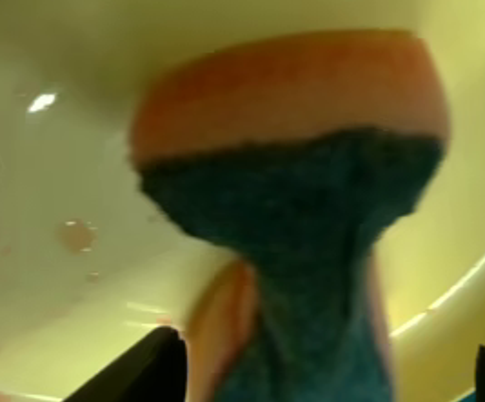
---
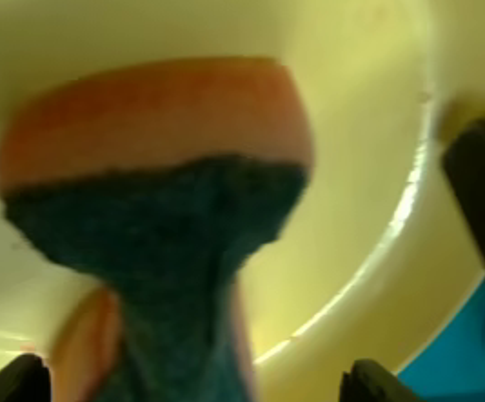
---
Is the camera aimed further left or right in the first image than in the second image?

left

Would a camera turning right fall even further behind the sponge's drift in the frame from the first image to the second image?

yes

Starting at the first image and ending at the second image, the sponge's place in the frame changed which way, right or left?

left

